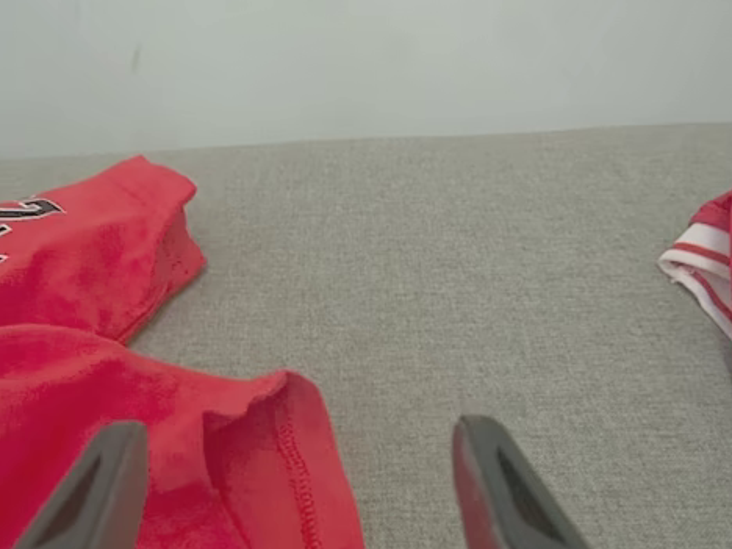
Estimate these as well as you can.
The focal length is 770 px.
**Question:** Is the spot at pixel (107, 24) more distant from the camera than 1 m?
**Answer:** no

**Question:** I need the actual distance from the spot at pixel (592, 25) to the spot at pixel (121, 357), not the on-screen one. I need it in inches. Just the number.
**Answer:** 17.7

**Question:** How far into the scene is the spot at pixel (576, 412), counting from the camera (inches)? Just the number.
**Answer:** 9.4

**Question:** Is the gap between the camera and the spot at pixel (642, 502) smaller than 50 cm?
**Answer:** yes

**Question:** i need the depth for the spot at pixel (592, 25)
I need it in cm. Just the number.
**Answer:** 56.5

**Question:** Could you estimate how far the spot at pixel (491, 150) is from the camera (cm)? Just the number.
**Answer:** 41.8

